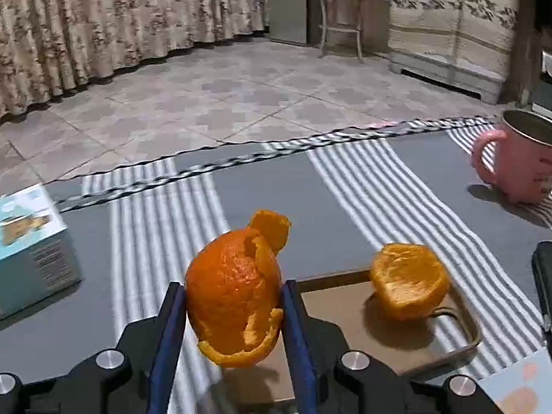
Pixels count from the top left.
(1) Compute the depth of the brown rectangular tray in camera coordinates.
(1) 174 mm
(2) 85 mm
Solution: (1)
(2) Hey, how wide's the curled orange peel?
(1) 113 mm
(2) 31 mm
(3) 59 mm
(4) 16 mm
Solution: (2)
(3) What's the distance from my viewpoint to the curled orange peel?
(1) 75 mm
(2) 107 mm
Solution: (2)
